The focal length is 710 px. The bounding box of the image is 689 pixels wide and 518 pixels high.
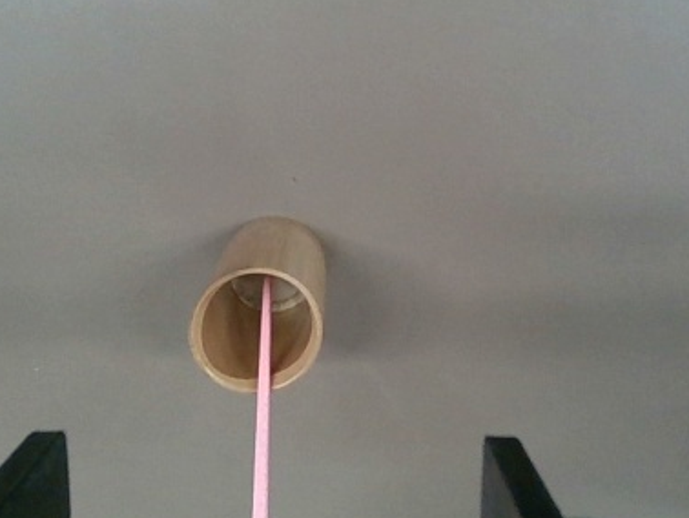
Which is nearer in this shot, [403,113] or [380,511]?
[403,113]

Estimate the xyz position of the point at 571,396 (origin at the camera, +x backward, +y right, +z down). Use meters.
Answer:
(-0.579, 0.181, 0.109)

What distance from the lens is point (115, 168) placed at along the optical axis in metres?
0.524

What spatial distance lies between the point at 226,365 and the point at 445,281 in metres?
0.189

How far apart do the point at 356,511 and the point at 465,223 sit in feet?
0.859

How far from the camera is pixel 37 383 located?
0.576 metres

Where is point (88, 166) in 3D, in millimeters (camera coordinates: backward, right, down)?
(-523, -193, -70)

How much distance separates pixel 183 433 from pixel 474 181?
1.019ft

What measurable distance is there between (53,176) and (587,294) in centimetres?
41.9

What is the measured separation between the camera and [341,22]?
1.617ft

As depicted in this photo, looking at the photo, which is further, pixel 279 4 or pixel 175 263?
pixel 175 263

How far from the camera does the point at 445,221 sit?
0.536 m

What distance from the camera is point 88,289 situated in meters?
0.551

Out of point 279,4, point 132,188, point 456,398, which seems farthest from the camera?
point 456,398

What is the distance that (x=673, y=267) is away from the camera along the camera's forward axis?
1.795 feet

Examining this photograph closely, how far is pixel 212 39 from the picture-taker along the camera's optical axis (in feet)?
1.627

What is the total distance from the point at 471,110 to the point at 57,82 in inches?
12.01

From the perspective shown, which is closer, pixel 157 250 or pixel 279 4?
pixel 279 4

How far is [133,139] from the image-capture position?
0.517m

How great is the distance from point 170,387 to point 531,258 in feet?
0.995

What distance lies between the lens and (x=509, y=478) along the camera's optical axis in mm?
133

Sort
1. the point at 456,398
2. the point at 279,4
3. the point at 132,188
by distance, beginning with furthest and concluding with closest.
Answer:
the point at 456,398 → the point at 132,188 → the point at 279,4

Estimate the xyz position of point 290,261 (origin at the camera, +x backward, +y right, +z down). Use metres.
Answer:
(-0.445, -0.034, 0.001)
